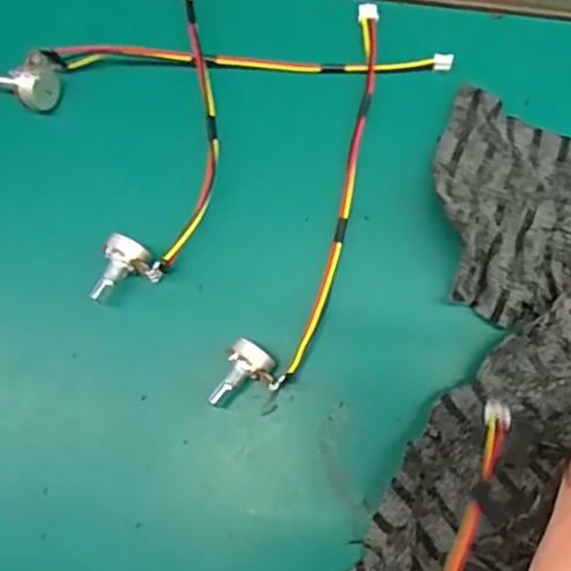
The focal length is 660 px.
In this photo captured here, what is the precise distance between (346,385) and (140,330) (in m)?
0.079

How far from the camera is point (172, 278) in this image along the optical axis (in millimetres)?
250

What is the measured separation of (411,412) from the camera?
0.229 metres

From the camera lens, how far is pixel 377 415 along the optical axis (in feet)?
0.757

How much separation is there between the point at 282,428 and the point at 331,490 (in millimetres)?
27

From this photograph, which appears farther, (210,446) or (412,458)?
(210,446)

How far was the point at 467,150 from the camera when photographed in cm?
24.1

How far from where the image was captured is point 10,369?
0.248 meters

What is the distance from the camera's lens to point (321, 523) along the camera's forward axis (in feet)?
0.731

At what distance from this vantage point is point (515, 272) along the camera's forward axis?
8.69 inches

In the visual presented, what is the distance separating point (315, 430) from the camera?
0.231m

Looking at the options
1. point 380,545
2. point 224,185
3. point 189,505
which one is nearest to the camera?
point 380,545

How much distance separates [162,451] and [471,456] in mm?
107

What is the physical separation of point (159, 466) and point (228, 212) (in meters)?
0.098

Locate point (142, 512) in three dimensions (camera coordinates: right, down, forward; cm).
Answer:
(-4.9, 7.8, 23.1)

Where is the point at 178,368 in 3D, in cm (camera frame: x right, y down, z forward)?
(-3.8, 3.0, 24.0)

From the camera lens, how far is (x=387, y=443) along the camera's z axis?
228 mm

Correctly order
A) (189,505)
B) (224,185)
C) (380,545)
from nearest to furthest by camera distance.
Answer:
(380,545) → (189,505) → (224,185)

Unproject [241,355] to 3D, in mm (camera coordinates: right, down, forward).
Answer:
(-15, 24, 224)

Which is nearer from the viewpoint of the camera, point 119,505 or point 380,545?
point 380,545

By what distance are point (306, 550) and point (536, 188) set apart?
0.150 metres

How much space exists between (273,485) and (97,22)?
0.226 meters

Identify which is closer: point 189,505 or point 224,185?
point 189,505
